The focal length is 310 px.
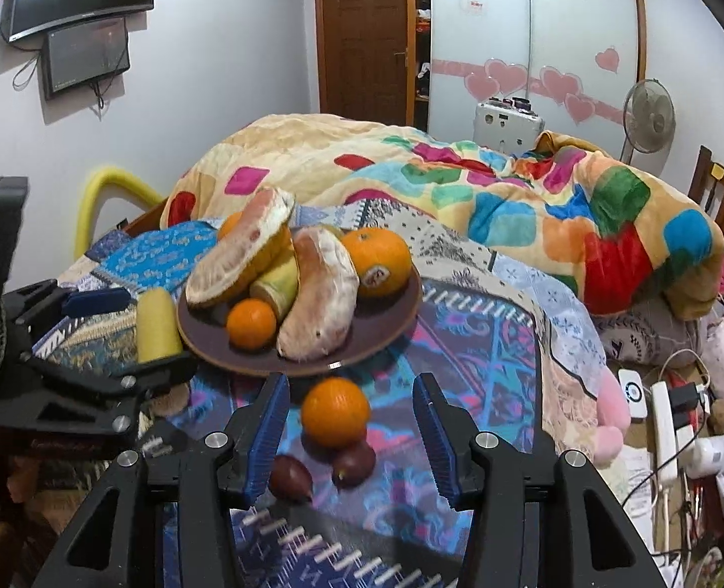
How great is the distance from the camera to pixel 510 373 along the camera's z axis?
19.0 cm

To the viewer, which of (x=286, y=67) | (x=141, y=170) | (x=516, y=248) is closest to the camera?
(x=516, y=248)

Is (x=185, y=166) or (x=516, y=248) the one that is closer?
(x=516, y=248)

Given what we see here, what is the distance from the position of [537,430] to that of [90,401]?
238 millimetres

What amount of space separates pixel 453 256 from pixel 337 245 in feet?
0.592

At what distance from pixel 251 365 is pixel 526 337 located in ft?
0.651

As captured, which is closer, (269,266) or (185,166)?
(269,266)

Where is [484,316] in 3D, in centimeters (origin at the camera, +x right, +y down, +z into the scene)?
(9.8, 1.7, 23.5)

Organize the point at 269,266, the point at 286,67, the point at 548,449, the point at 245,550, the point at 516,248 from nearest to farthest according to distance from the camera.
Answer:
the point at 245,550, the point at 548,449, the point at 269,266, the point at 516,248, the point at 286,67

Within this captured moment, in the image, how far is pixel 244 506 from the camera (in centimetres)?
5.8

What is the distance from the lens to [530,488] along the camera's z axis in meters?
0.061

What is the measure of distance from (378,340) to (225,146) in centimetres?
75.7

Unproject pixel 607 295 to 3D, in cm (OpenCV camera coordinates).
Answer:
(39.2, -0.3, 38.1)

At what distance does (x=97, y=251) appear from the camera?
503 mm

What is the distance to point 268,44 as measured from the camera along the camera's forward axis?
5.367 ft

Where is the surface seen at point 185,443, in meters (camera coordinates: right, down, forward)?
(-0.103, 0.088, 0.146)

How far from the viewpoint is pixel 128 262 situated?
31.7 cm

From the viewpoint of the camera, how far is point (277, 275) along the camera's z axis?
0.214 metres

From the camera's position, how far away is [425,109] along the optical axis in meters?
1.748

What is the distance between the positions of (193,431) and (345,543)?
0.109 metres

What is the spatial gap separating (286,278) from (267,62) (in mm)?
2322

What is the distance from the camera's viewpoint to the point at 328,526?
0.119 m

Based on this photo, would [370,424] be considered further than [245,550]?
Yes
